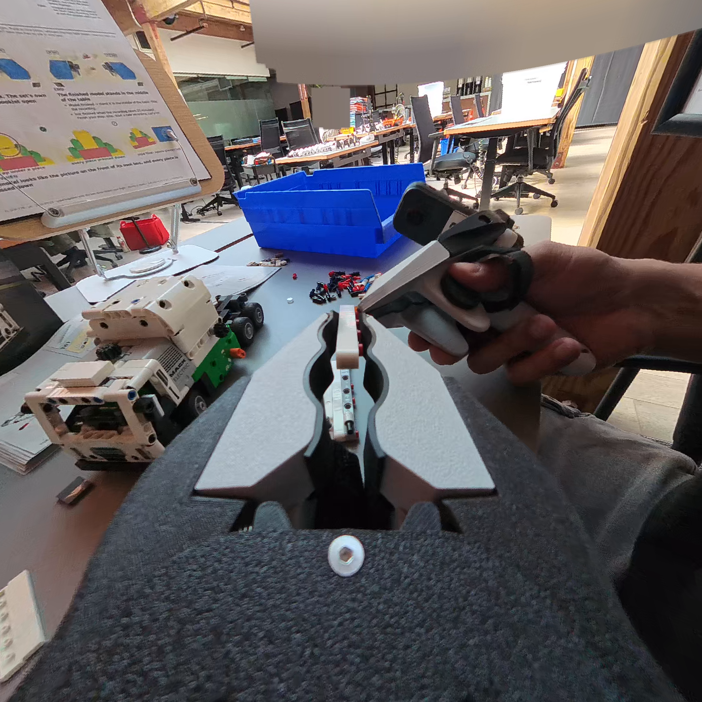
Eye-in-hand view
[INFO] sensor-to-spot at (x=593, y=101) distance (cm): 498.3
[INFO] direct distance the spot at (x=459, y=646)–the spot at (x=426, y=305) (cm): 17.7
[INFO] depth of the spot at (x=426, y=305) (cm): 19.9
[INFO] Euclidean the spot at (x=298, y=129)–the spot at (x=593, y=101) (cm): 511.5
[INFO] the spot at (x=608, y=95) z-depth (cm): 482.6
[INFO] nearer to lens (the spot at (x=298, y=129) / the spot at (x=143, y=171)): spot at (x=143, y=171)
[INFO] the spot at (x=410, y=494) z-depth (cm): 6.8
